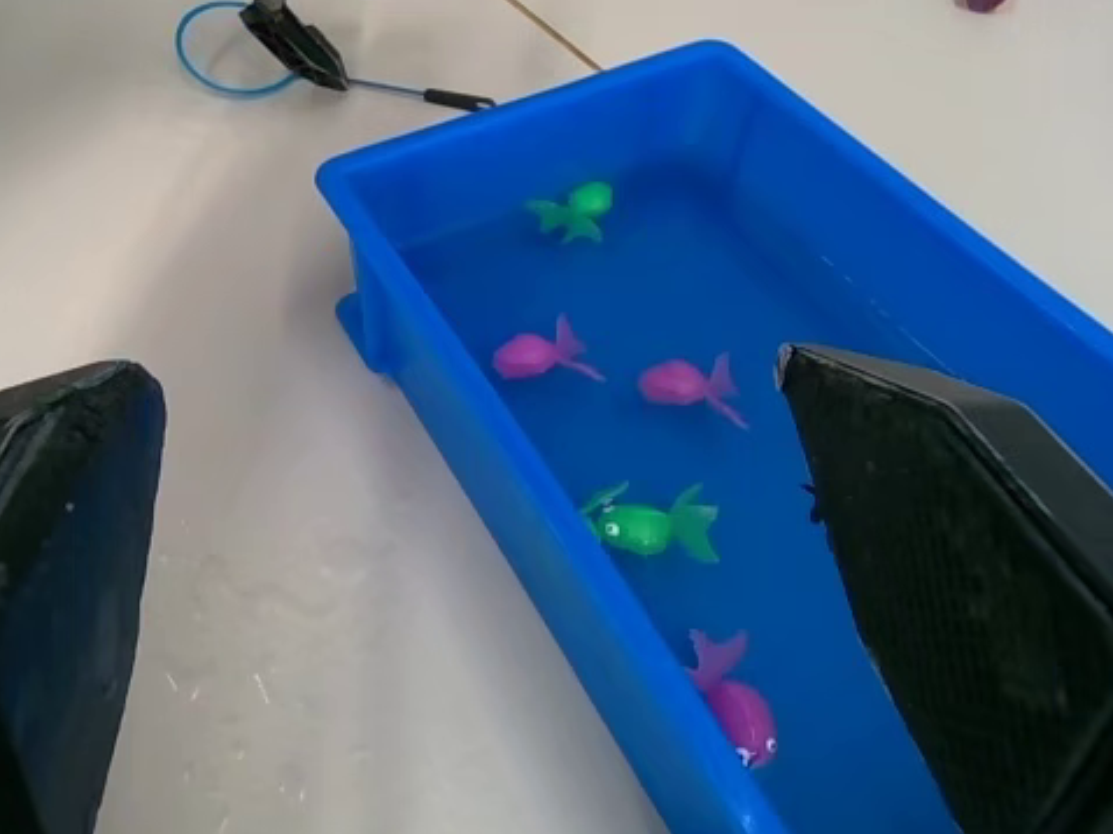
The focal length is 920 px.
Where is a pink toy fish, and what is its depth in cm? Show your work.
Location: (736, 704)
Edge pixels: (713, 643), (755, 767)
Size in the image = √((755 − 713)² + (767 − 643)²) = 131 px
Physical size ≈ 3.8 cm
Distance = focal length × physical size ÷ size in the image = 920 × 3.8 ÷ 131 = 26.7 cm
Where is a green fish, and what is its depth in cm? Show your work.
Location: (592, 201)
Edge pixels: (532, 211), (608, 211)
Size in the image = 608 − 532 = 76 px
Physical size ≈ 3.4 cm
Distance = focal length × physical size ÷ size in the image = 920 × 3.4 ÷ 76 = 41.2 cm
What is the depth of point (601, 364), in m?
0.365
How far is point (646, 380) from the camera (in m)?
0.349
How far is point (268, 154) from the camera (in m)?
0.481
